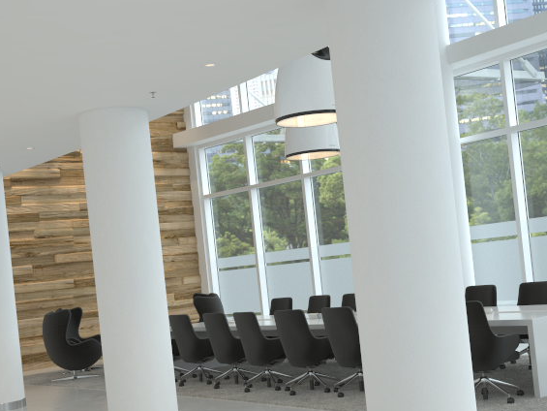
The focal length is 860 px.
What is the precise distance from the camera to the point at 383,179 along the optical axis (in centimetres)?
492

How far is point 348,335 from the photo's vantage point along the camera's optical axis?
9.02 metres

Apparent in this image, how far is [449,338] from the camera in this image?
487cm

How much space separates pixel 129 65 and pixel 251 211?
1109 centimetres

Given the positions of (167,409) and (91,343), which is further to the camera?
(91,343)

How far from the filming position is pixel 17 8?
5.12 m

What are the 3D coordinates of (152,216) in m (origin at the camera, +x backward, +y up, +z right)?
(-8.23, -0.11, -1.15)

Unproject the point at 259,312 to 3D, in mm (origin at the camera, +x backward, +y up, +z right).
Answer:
(-17811, -2232, -281)

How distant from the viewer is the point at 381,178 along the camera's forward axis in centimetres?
492

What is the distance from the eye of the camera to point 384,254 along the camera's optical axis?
491cm

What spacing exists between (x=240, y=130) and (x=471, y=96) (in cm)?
539

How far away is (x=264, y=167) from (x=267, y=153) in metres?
0.29

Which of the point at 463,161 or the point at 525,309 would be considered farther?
the point at 463,161

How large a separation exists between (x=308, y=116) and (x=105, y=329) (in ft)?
10.8

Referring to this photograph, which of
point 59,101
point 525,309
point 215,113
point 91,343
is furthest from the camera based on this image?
point 215,113

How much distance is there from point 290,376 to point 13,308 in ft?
12.4

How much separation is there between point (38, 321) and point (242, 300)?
4188 millimetres

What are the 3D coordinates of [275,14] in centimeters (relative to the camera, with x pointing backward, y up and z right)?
(-571, 125, 2)

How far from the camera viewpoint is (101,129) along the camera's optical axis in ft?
26.6

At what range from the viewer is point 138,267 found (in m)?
8.05

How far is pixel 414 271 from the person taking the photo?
486cm

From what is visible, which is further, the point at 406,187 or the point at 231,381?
the point at 231,381

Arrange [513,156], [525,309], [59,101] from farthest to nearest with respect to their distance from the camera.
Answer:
[513,156] > [525,309] > [59,101]
